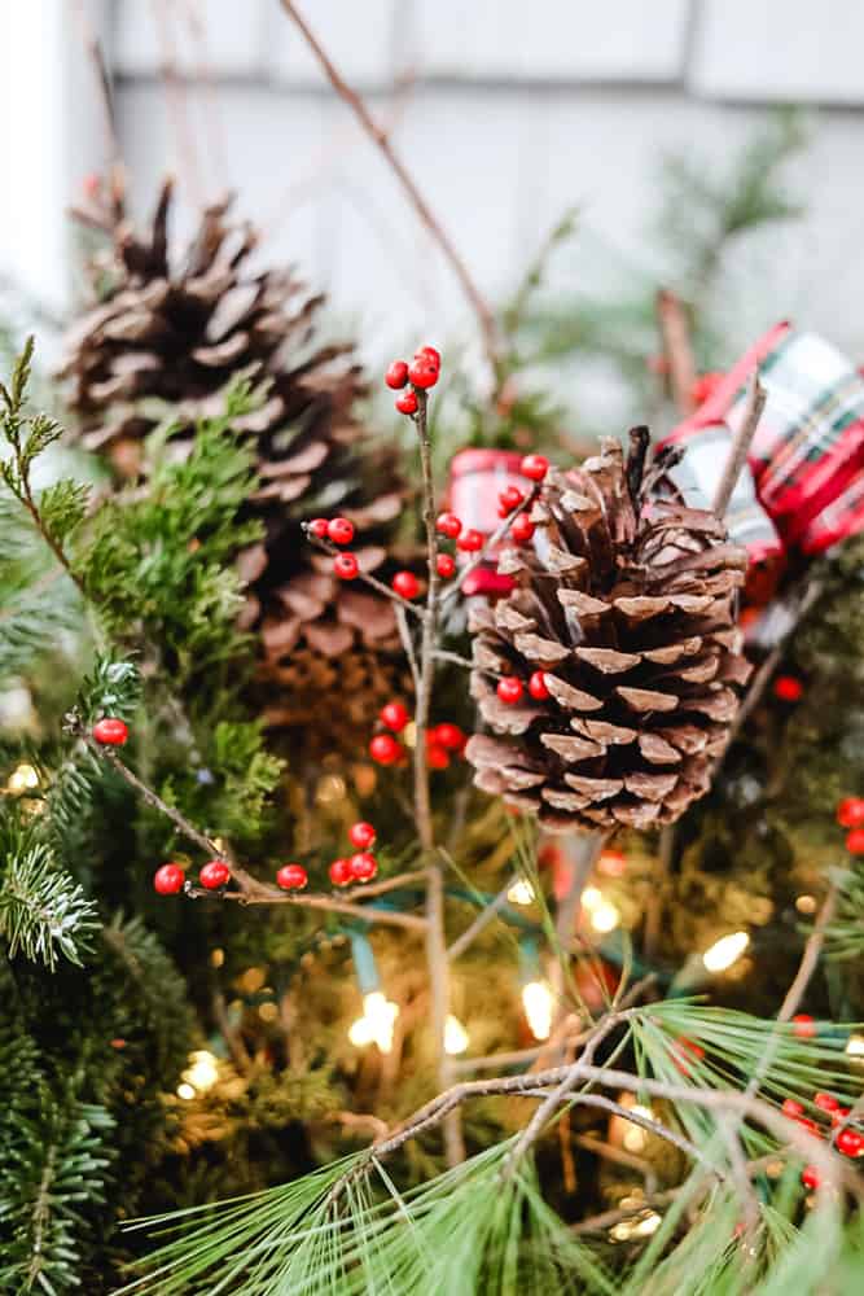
Question: For the large brown pinecone @ (290,433) and the branch @ (740,446), which is farther from the camera? Return JSON.
Answer: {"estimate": "large brown pinecone"}

Question: Along its longest axis, how long is the large brown pinecone @ (290,433) (m)? A rough figure will do. Return JSON.
Answer: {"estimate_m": 0.16}

